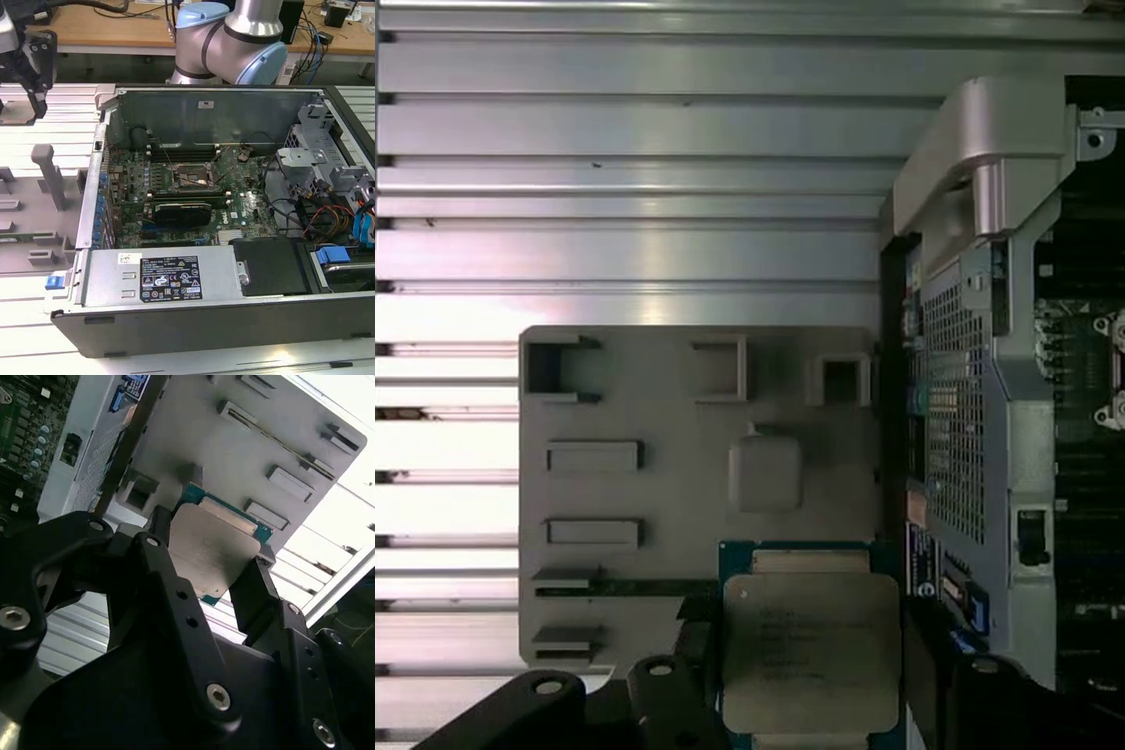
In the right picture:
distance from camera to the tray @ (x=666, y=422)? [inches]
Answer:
15.0 in.
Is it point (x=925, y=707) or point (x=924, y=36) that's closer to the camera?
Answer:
Point (x=925, y=707).
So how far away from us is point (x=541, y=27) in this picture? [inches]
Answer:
15.6 in.
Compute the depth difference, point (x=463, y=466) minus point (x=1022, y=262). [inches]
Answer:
6.1 in.
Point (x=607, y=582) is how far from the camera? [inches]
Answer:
14.8 in.
